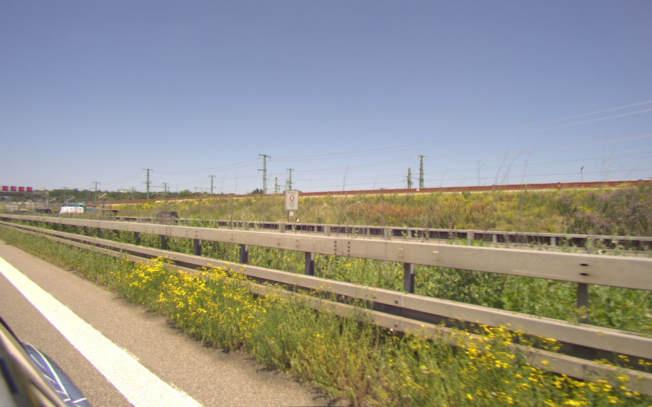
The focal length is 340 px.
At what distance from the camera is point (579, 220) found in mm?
19959

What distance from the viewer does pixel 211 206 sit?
5674 centimetres

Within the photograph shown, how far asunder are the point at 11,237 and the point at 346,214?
79.6 ft

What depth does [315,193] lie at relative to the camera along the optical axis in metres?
46.2

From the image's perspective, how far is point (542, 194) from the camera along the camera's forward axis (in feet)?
89.9

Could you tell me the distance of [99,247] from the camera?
764cm

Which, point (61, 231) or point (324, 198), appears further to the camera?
point (324, 198)

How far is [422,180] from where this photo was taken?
79.7 m

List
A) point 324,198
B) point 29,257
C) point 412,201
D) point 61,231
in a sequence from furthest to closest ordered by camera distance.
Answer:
point 324,198, point 412,201, point 61,231, point 29,257

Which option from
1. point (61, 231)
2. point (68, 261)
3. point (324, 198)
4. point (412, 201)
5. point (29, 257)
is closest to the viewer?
point (68, 261)

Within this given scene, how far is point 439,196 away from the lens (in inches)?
1308

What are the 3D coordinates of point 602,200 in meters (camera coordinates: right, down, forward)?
(17.73, -0.08, 21.30)

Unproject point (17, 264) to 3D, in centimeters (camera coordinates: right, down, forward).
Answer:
(-815, 162, 911)

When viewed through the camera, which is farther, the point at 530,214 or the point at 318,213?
the point at 318,213

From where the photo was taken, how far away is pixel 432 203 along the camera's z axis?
32.3 m

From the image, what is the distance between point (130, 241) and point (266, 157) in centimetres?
6679

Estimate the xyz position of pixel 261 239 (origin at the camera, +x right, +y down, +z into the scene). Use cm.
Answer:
(-146, 88, 826)

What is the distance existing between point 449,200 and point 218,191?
2937 cm

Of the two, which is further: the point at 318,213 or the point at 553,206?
the point at 318,213

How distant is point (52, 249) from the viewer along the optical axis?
9.48 metres

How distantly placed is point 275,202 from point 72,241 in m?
38.3

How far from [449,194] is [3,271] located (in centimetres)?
3228

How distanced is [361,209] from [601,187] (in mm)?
18445
